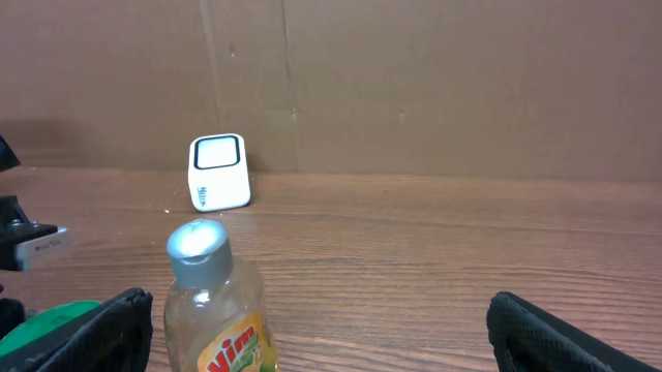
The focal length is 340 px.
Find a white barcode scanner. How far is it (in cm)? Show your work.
Pixel: (219, 186)
Edges: (188, 176), (246, 168)
Size in the image = √((246 - 188)² + (176 - 168)²) = 59 px
Actual size ≈ 8.6 cm
Depth = focal length · actual size / size in the image = 340 · 8.6 / 59 = 49.6 cm
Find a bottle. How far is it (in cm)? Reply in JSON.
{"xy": [219, 339], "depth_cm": 17.8}
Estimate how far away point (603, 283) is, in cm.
34.9
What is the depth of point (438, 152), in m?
0.59
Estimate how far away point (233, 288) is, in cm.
18.3
